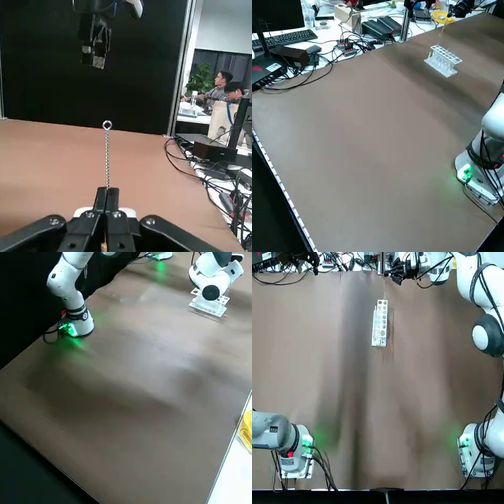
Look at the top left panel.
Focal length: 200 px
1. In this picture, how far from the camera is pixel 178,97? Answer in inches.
It's about 50.1 in away.
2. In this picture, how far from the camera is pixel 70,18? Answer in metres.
The depth is 1.167 m.
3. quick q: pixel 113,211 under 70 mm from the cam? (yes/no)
no
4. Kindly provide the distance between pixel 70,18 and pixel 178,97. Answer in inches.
Roughly 31.2 in.
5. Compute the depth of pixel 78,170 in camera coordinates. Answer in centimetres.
Approximately 77.5 cm.
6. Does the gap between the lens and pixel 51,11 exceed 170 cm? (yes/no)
no
